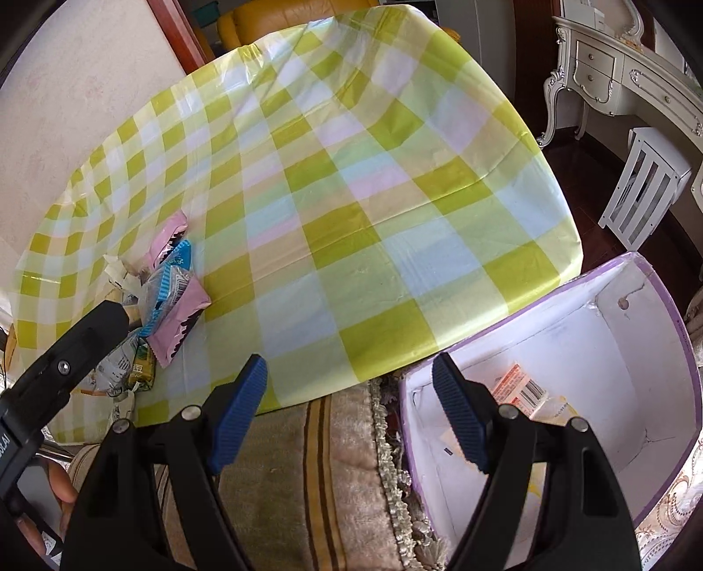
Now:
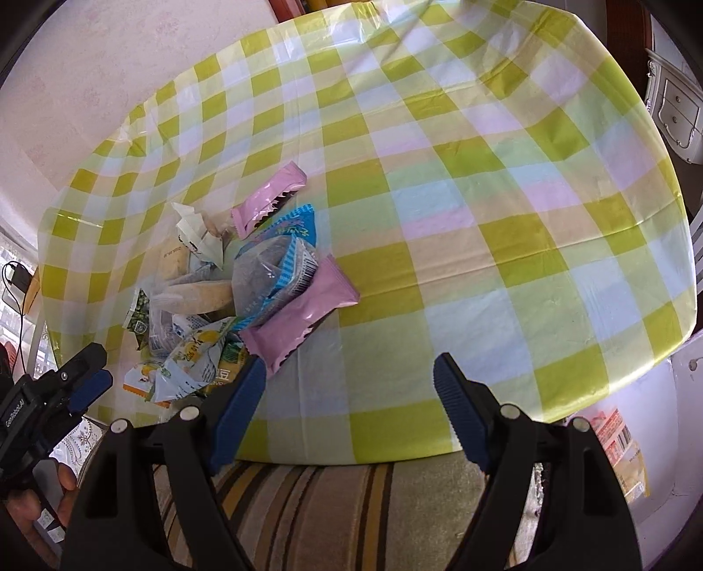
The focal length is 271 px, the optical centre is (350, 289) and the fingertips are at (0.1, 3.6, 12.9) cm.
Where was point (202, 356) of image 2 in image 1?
[119, 353]
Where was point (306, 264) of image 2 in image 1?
[178, 282]
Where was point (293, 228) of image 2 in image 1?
[173, 259]
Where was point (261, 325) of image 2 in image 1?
[157, 330]
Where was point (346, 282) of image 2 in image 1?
[203, 290]
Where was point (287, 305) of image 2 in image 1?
[169, 313]
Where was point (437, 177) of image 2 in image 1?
[280, 195]
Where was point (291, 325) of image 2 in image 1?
[171, 326]
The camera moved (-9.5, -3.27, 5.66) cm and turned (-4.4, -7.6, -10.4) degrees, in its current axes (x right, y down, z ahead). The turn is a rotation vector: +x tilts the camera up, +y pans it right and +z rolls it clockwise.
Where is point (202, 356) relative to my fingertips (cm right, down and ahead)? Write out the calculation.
Same point in image 1: (119, 353)
Lens distortion: large, but it has little effect on this depth
Without the rotation = (119, 353) rotated by (4.4, 7.6, 10.4) degrees = (172, 291)
Parallax in y = 291 − 356 = -65 px
Pixels from centre = 291 − 289 = 2 px
Depth = (focal length × move down − pixels from centre × move ahead) / parallax = (271 × (-3.27) − 2 × 5.66) / (-65) = (-886.17 − 11.32) / (-65) = -897.49 / (-65) = 13.8 cm
Right of the camera ≈ -8.6 cm
Down from the camera ≈ 3.9 cm
From the fingertips = (right, down, depth) − fingertips = (-8.6, 3.9, 13.8) − (0.1, 3.6, 12.9) = (-8.7, 0.3, 0.9) cm
Between the fingers? no
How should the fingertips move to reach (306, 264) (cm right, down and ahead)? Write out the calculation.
Same point in image 1: (178, 282)
Lens distortion: too large to triangulate
Depth by eye ≈ 17.5 cm
Right of the camera = (x − centre x) × depth / focal length = (306 − 350) × 17.5 / 271 = -2.8 cm
Down from the camera = (y − centre y) × depth / focal length = (264 − 289) × 17.5 / 271 = -1.6 cm
From the fingertips = (right, down, depth) − fingertips = (-2.8, -1.6, 17.5) − (0.1, 3.6, 12.9) = (-2.9, -5.2, 4.6) cm
Between the fingers? no
